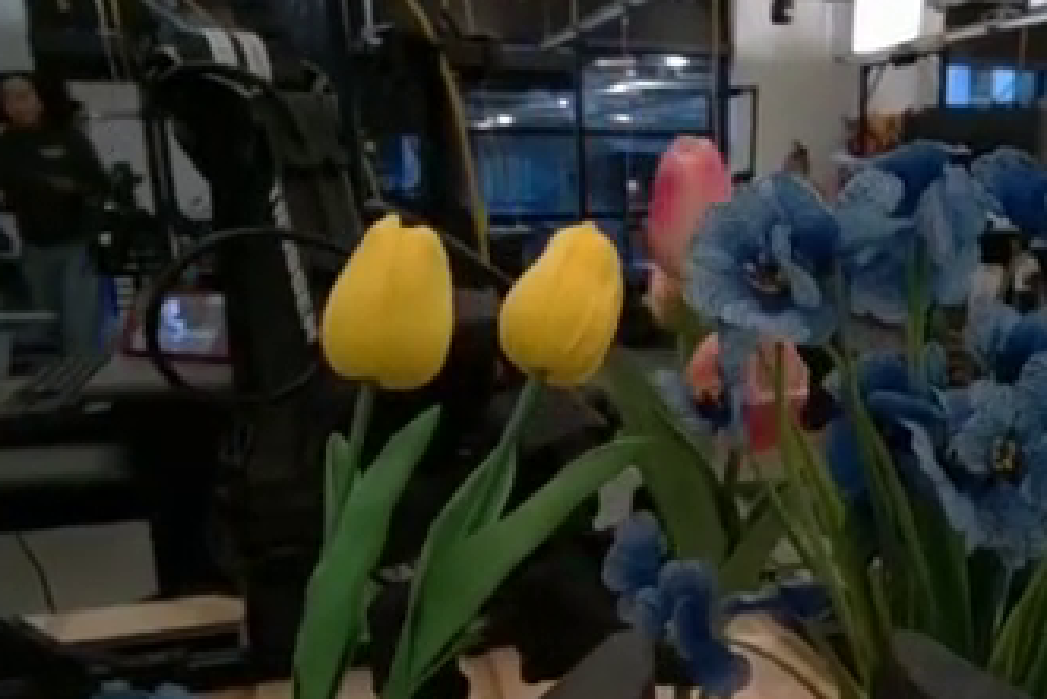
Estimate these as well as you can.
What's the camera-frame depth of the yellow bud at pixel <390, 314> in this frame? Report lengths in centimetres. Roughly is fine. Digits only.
27
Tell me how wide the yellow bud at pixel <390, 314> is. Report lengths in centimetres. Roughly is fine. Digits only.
3
